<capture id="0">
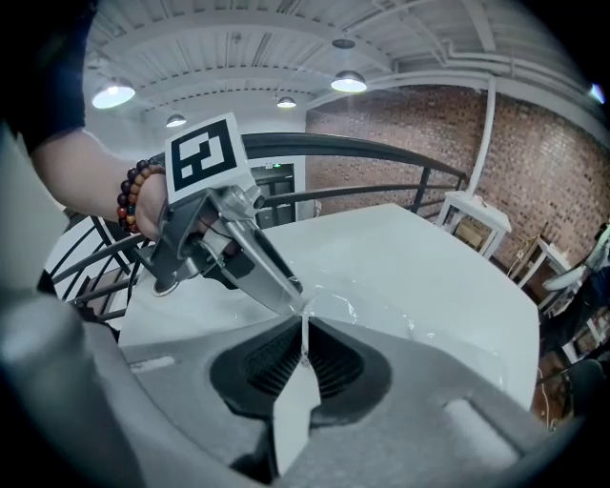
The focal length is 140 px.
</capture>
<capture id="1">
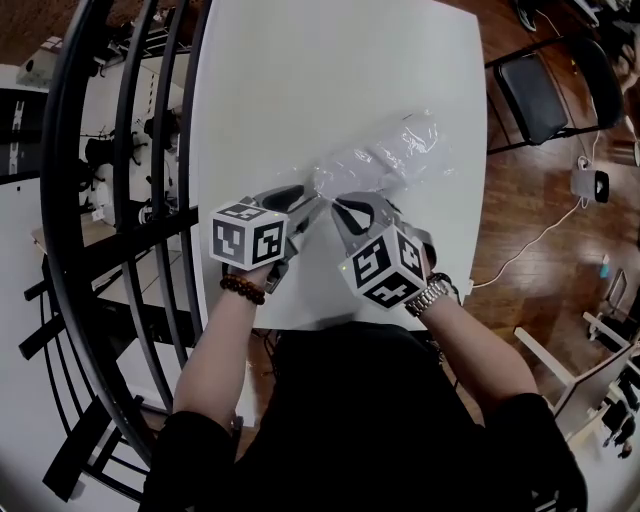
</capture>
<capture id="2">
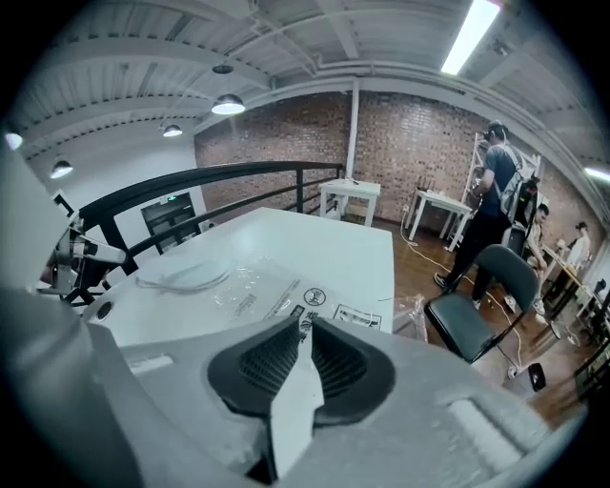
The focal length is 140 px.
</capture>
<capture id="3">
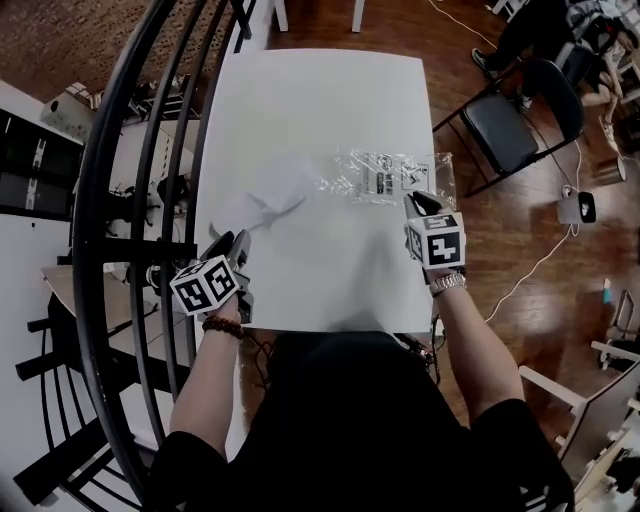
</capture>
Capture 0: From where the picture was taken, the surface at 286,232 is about 13.1 in away.
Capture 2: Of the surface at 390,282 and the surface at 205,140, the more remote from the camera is the surface at 205,140.
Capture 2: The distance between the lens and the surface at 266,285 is 10.6 in.
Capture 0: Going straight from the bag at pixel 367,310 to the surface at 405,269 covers 4.8 in.
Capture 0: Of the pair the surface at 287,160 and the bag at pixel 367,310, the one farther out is the surface at 287,160.
